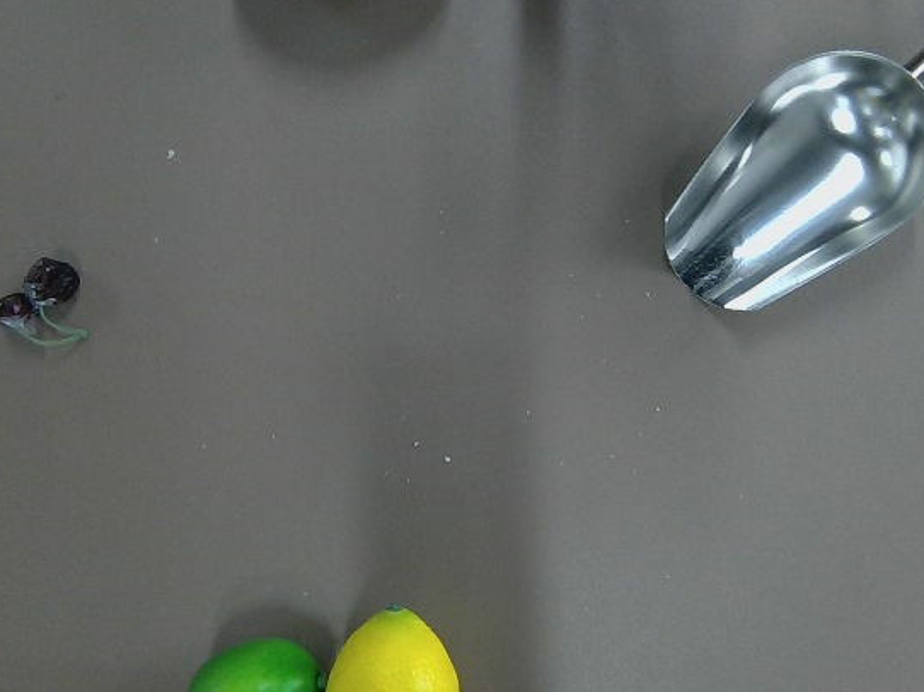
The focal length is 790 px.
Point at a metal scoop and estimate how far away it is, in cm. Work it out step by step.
Pixel: (832, 159)
Opposite edges: (830, 53), (923, 204)
Span in pixels = sqrt((923 - 830)^2 + (204 - 53)^2) = 177 px
Real span ≈ 9.1 cm
Distance from the camera = focal length * real span / span in pixels = 790 * 9.1 / 177 = 40.6 cm
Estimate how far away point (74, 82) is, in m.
0.49
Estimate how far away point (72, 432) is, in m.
0.46
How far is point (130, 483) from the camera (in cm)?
45.3
